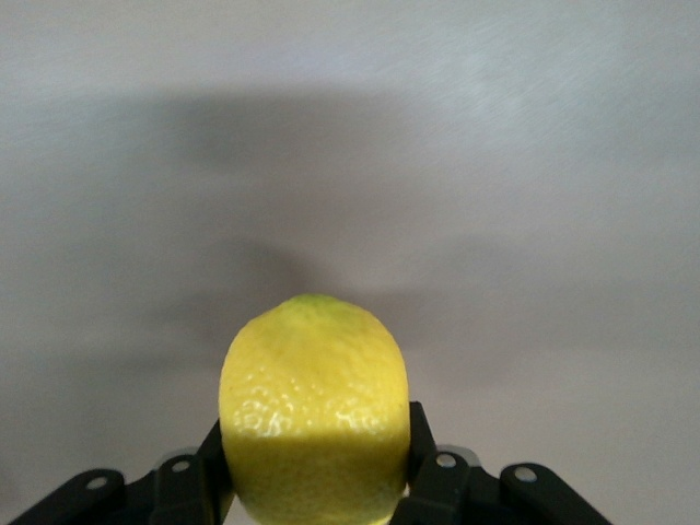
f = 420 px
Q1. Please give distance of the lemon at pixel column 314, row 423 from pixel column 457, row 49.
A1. ~15.8 cm.

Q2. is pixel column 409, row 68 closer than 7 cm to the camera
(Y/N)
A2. N.

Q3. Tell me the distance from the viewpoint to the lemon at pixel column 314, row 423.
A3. ~11.3 cm.

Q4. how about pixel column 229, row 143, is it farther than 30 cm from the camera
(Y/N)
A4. N.

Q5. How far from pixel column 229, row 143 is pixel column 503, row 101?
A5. ~12.4 cm.

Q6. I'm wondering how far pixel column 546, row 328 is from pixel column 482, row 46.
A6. ~14.0 cm.

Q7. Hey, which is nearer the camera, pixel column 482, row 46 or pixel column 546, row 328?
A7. Pixel column 482, row 46.

